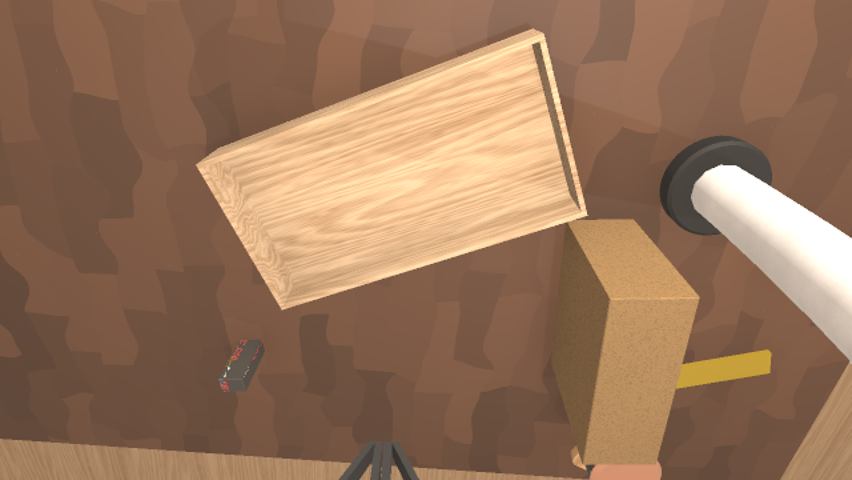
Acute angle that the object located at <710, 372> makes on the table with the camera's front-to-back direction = 74 degrees
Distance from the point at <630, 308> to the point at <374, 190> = 0.242 metres
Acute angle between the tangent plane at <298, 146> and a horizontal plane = 0 degrees
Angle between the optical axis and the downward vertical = 27 degrees
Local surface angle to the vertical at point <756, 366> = 90 degrees
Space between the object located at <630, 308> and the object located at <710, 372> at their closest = 0.054 metres
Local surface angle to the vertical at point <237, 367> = 0 degrees
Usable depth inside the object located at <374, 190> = 0.043 metres
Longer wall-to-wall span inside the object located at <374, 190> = 0.286 metres
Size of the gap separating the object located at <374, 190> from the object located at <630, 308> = 0.022 metres
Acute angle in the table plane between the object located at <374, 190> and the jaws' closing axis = 21 degrees
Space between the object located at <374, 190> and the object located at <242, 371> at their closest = 0.085 metres
